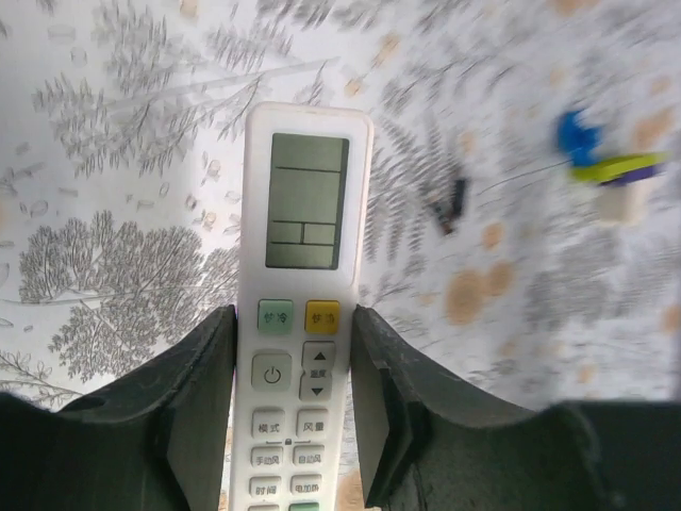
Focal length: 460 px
Q: Estimate the distance between the camera and the spot at 90,352. Use cm. No need to be exact. Number only.
A: 23
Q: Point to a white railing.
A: Not visible.
Q: the depth at the remote control (cm)? No need to be exact. Number only.
A: 13
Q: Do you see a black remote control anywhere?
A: No.
Q: How much distance separates the camera from the spot at 457,45 (cm)? No need to be exact. Number only.
A: 33
